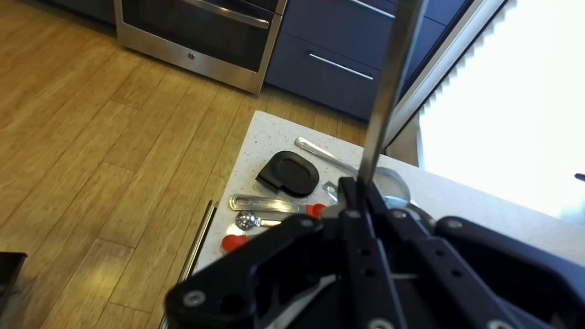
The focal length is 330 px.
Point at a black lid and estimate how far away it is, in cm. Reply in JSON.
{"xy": [292, 173], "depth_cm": 39.9}
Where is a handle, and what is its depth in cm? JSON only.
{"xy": [389, 86], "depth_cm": 11.9}
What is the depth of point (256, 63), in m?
1.65
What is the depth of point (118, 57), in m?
1.68
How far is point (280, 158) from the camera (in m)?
0.40
